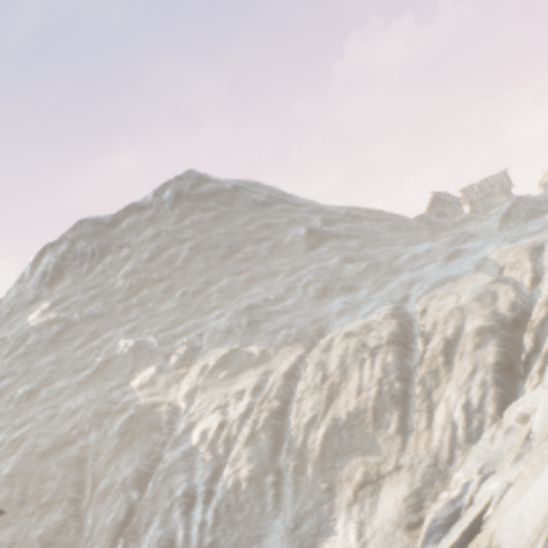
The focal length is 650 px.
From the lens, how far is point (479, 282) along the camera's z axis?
181 feet

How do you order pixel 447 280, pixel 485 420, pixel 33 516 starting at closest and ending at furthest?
pixel 485 420
pixel 33 516
pixel 447 280

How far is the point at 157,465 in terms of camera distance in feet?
161

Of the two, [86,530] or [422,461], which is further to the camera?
[86,530]

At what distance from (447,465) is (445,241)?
51436 millimetres

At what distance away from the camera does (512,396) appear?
128 ft

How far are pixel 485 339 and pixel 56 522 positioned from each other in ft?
107

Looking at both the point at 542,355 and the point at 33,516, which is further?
the point at 33,516

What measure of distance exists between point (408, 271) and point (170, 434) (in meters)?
34.0

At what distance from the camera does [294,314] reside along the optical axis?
70992 millimetres

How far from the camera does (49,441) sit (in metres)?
57.1

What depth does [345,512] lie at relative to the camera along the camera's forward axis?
3656 centimetres

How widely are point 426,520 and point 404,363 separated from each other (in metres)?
16.6

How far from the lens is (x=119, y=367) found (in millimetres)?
73440

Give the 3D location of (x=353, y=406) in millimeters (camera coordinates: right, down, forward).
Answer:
(5342, 9444, 45157)

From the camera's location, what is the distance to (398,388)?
44639 mm

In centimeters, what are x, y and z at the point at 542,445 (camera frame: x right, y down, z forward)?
(1126, 753, 2855)

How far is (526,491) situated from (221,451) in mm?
24834

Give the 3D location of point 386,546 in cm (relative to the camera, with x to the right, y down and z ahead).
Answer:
(575, 1414, 3243)

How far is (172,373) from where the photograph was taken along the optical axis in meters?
66.3

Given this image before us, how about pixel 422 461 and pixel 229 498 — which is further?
pixel 229 498

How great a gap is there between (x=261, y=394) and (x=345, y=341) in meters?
7.98

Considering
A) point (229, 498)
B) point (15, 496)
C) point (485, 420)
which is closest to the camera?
point (485, 420)
